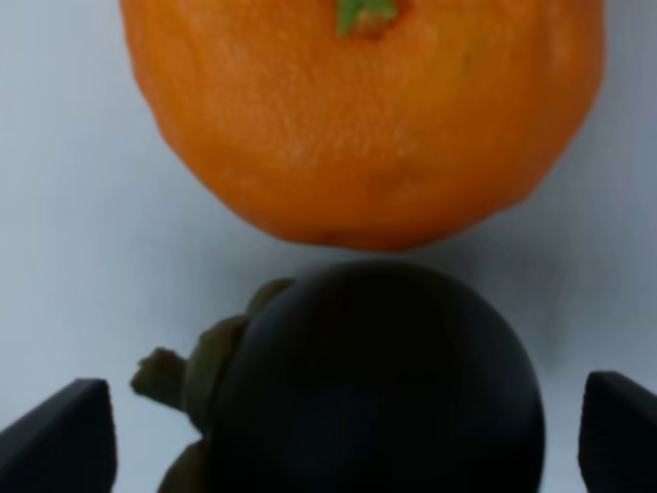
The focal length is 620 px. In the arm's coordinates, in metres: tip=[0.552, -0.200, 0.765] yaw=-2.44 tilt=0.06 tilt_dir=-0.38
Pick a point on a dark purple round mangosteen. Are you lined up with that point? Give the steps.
Dark purple round mangosteen: at (375, 379)
Going straight down, the gripper lands at: (348, 335)
Error right in the picture ≈ 0.004 m
Error up in the picture ≈ 0.019 m, after correcting for the viewing angle (in raw pixels, the point is below the landing spot)
Picture right, in the arm's axes = (cos(yaw), sin(yaw)) = (cos(-2.44), sin(-2.44)) = (-0.764, -0.645)
Picture up, in the arm's axes = (-sin(yaw), cos(yaw)) = (0.645, -0.764)
Move = error right × picture right + error up × picture up = 0.004 × (-0.764, -0.645) + 0.019 × (0.645, -0.764) = (0.009, -0.017) m
Target = tip + move = (0.552, -0.200) + (0.009, -0.017) = (0.561, -0.217) m
Length of the move = √(0.009² + (-0.017)²) = 0.019 m
Lined up (within 0.02 m)? 0.019 < 0.02, so yes
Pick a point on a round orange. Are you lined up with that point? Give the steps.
Round orange: at (360, 113)
Going straight down, the gripper lands at: (348, 335)
Error right in the picture ≈ 0.001 m
Error up in the picture ≈ 0.058 m
Picture right, in the arm's axes = (cos(yaw), sin(yaw)) = (cos(-2.44), sin(-2.44)) = (-0.764, -0.645)
Picture up, in the arm's axes = (-sin(yaw), cos(yaw)) = (0.645, -0.764)
Move = error right × picture right + error up × picture up = 0.001 × (-0.764, -0.645) + 0.058 × (0.645, -0.764) = (0.037, -0.045) m
Target = tip + move = (0.552, -0.200) + (0.037, -0.045) = (0.589, -0.245) m
Length of the move = √(0.037² + (-0.045)²) = 0.058 m
Lined up (within 0.02 m)? 0.058 ≥ 0.02, so no
